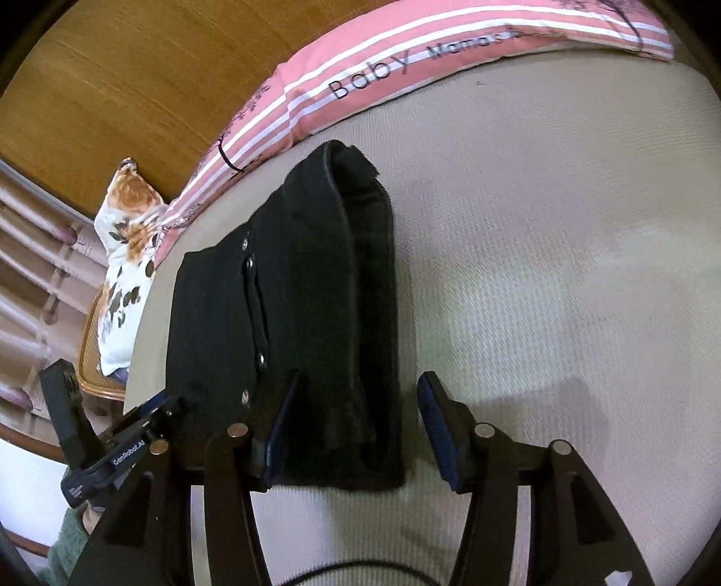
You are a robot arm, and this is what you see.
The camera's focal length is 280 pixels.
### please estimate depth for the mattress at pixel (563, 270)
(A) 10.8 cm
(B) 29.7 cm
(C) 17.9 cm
(A) 10.8 cm

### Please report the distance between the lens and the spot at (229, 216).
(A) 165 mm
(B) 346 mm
(B) 346 mm

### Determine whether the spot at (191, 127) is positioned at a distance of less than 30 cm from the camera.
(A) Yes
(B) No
(B) No

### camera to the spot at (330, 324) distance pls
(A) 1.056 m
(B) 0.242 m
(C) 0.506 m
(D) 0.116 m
(D) 0.116 m

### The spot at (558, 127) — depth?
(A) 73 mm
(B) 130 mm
(B) 130 mm

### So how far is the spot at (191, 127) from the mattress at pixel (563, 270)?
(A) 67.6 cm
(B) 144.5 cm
(A) 67.6 cm

